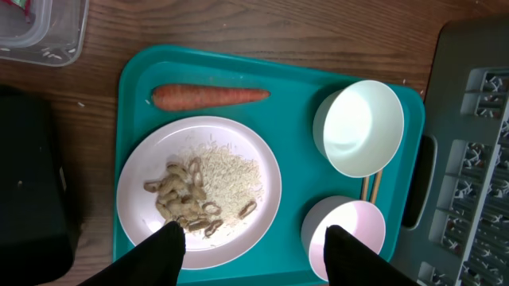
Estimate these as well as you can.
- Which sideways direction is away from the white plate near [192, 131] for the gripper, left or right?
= right
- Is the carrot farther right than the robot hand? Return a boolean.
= False
